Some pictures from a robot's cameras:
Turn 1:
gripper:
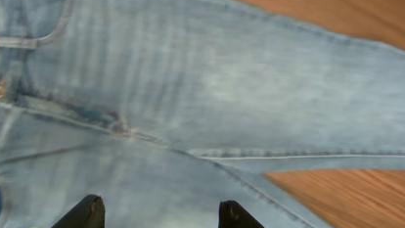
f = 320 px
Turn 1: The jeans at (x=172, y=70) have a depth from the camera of 43.0 cm.
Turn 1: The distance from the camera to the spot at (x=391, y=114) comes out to 50.9 cm.
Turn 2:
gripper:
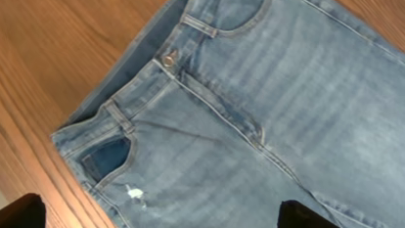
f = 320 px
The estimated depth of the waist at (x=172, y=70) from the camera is 44.2 cm.
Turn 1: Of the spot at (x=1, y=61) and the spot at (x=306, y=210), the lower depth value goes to the spot at (x=1, y=61).
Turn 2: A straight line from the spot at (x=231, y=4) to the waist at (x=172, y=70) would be 12.3 cm long.
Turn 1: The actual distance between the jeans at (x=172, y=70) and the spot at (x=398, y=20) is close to 35.1 cm.
